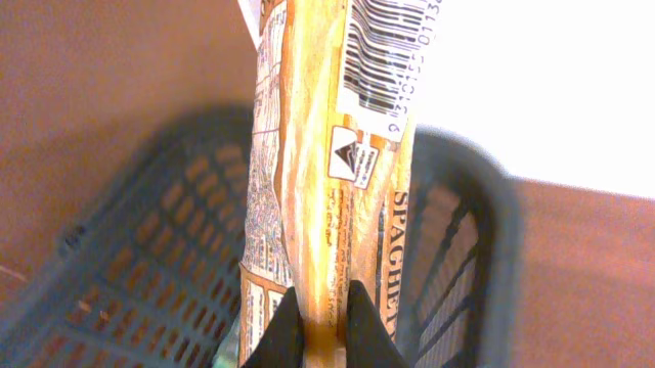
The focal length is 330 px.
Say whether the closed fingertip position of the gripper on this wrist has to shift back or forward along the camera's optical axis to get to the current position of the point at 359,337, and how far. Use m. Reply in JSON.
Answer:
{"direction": "back", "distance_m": 0.029}

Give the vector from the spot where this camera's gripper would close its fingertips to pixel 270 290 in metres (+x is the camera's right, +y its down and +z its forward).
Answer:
(-0.016, -0.002, 0.003)

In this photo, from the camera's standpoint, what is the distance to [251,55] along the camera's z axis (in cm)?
52.3

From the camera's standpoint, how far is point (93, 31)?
378 millimetres

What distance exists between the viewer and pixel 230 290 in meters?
0.419

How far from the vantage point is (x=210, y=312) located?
1.312ft

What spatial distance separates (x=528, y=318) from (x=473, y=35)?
0.359 metres

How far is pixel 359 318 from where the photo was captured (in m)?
0.074

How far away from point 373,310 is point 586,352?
17.26 inches

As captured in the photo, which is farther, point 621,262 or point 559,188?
point 559,188

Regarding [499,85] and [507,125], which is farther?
[507,125]

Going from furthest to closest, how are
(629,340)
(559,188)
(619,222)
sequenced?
(559,188) → (619,222) → (629,340)

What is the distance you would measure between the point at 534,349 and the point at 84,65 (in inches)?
24.20

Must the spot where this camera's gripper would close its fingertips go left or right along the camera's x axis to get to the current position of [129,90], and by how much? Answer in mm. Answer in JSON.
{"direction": "left", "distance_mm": 254}

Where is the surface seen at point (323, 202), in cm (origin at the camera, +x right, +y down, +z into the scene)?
(-0.1, 0.4, 8.2)

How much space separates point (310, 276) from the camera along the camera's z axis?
80 millimetres

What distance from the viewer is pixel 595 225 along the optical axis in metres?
0.458

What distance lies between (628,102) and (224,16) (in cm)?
55.1

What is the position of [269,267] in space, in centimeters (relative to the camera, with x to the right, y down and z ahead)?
(-1.7, 2.4, 9.8)

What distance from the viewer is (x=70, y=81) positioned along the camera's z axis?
14.67 inches

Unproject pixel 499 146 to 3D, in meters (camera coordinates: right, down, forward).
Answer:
(0.279, -0.062, 0.540)

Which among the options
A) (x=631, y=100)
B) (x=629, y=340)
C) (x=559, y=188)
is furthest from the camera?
(x=559, y=188)

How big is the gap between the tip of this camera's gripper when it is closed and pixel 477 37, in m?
0.435

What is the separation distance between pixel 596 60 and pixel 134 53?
0.559 meters

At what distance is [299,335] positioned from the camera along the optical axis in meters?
0.072

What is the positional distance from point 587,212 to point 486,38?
11.33 inches

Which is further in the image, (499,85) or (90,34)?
(499,85)
